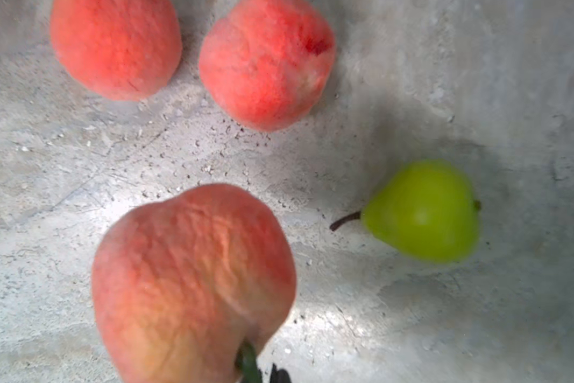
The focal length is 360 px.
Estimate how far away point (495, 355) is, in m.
0.14
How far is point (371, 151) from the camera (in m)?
0.14
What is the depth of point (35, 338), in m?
0.17
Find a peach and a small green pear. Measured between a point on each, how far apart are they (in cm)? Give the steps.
Peach: pixel (268, 47), depth ≈ 10.3 cm
Small green pear: pixel (422, 214), depth ≈ 10.9 cm
Gap in the image plane ≈ 6.4 cm
Depth gap = 10.9 − 10.3 = 0.6 cm
Distance = √(gap in the image plane² + depth gap²) = √(6.4² + 0.6²) = 6.4 cm
